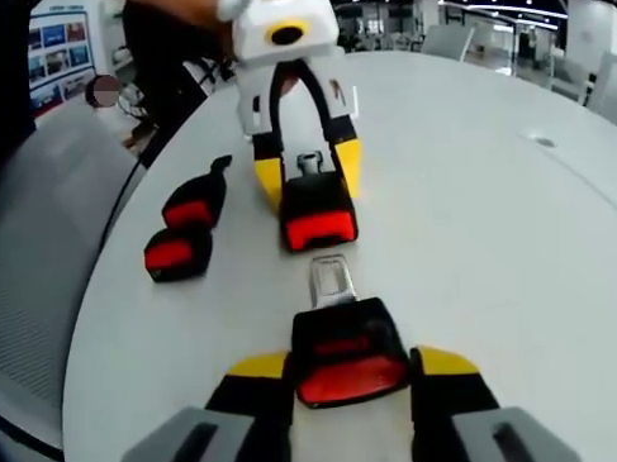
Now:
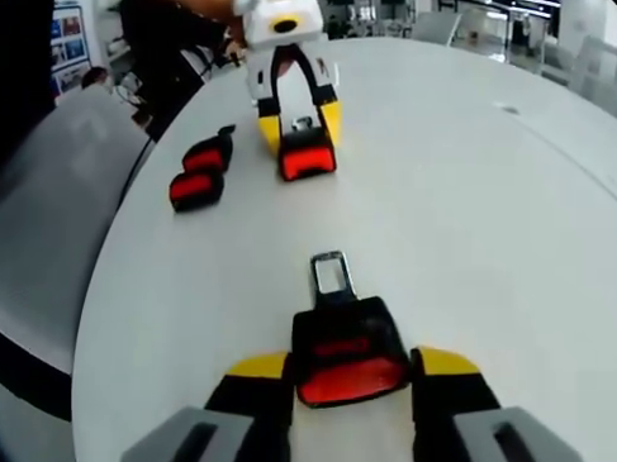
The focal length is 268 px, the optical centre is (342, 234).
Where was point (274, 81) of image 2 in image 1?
[274, 109]
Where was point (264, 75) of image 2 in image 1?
[261, 101]
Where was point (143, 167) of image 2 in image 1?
[132, 198]
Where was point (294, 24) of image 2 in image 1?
[300, 33]
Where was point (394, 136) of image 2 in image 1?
[424, 181]
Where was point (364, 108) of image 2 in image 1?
[383, 139]
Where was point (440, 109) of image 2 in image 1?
[470, 142]
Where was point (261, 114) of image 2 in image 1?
[257, 155]
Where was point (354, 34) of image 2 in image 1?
[362, 48]
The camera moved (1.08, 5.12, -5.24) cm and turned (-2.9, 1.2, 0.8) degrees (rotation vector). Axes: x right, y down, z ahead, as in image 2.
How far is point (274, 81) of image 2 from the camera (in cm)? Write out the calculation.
Match in image 1: (274, 109)
Lens distortion: too large to triangulate
Depth by eye ≈ 23.8 cm
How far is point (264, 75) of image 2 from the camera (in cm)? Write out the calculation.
Match in image 1: (261, 101)
Lens distortion: too large to triangulate
Depth by eye ≈ 23.1 cm
